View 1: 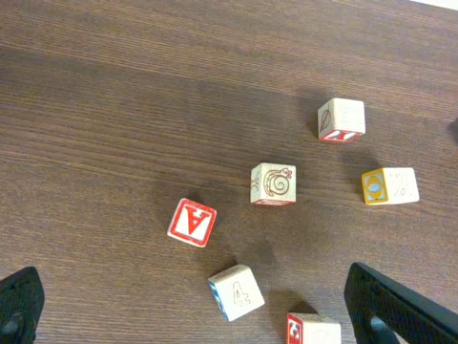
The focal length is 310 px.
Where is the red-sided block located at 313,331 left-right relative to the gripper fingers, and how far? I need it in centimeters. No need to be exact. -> right: 9
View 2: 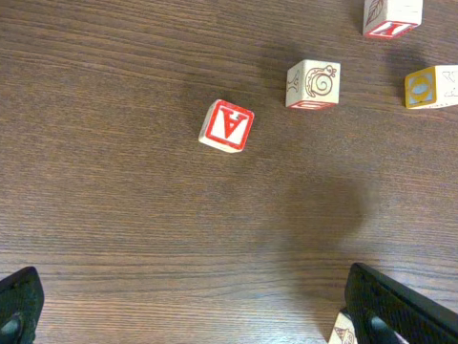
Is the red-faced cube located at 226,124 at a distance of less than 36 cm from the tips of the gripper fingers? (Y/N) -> Y.
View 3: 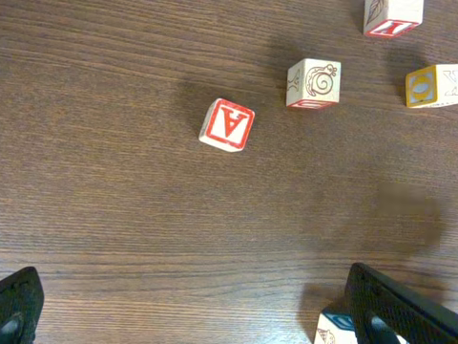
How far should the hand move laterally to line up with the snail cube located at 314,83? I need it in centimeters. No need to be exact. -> right: 9
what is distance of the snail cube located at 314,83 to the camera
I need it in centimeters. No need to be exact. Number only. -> 23
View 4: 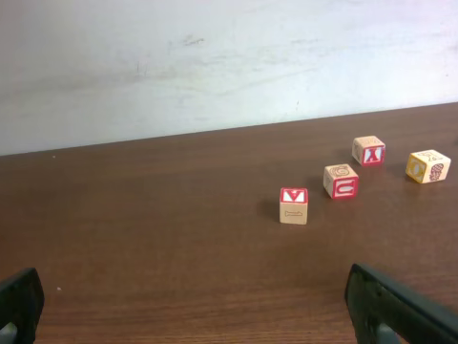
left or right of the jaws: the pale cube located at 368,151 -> right
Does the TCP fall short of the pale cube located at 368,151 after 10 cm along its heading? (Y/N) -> Y.
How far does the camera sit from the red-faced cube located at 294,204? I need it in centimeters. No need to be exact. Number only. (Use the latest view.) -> 35
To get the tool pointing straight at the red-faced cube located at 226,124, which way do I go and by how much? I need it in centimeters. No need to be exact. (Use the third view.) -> right: 2, up: 0
